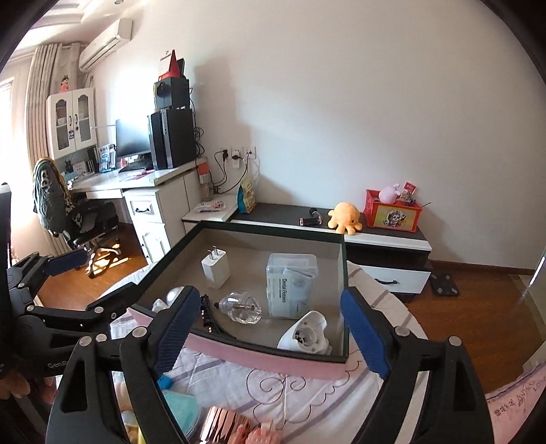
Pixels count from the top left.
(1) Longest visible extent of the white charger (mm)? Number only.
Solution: 61
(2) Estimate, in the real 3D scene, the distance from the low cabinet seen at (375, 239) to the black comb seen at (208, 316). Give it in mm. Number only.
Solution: 989
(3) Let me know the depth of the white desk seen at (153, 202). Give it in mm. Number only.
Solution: 999
